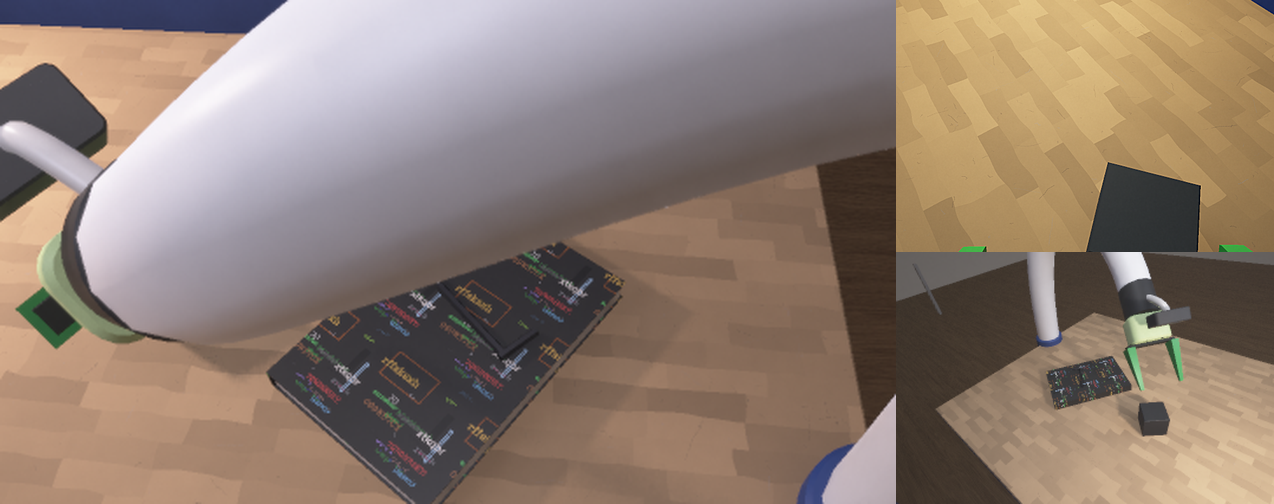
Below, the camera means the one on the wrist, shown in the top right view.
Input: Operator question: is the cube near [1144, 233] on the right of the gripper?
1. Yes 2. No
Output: 1.
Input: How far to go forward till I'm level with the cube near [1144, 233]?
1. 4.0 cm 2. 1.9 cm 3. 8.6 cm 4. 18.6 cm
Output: 1.
